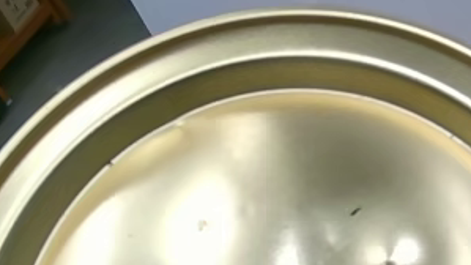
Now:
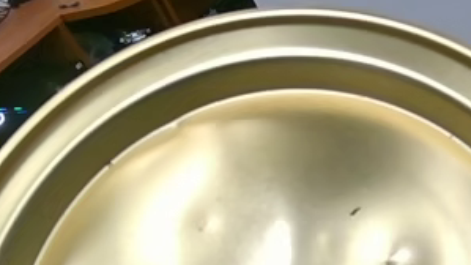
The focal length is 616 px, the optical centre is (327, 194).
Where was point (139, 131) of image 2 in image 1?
moved
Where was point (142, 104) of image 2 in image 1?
moved
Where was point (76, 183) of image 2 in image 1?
moved
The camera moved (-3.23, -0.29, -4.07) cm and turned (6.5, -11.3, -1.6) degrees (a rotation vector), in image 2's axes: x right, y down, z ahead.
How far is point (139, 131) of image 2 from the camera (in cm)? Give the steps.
Match in image 1: it moved, so can't triangulate
Depth ≈ 15.8 cm
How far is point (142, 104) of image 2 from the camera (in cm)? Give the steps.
Match in image 1: it moved, so can't triangulate
Depth ≈ 15.4 cm
